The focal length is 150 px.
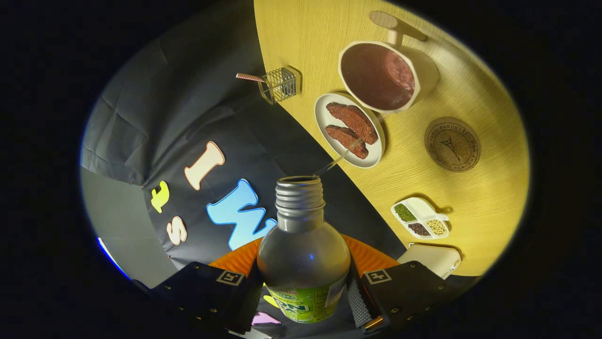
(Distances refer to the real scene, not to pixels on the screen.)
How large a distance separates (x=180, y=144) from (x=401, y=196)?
3.816 feet

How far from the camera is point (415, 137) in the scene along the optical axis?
0.593 ft

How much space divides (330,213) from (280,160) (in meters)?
0.32

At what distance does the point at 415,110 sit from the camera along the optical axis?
148 mm

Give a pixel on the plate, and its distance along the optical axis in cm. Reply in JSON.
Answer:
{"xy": [324, 117], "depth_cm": 35.7}

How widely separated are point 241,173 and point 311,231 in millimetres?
627

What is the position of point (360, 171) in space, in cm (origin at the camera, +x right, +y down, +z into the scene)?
(15.4, -1.2, 41.2)

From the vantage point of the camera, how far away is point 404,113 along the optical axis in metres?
0.17

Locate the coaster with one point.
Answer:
(452, 144)

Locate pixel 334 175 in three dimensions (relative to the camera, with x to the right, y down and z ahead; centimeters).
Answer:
(11.7, 0.2, 60.4)

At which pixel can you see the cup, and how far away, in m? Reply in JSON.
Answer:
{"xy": [386, 75], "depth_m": 0.125}

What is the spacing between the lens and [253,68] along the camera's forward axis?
60.1cm

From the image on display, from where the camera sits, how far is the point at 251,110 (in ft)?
2.40

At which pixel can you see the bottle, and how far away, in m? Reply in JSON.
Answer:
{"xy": [303, 254], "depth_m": 0.081}

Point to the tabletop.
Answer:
(470,198)

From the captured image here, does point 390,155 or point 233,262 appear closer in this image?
point 233,262

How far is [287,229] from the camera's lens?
9.2cm

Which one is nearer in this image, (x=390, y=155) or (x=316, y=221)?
(x=316, y=221)

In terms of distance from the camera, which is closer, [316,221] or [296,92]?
[316,221]

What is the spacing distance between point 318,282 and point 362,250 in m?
0.05

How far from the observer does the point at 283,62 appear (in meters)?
0.31

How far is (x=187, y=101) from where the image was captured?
0.56m
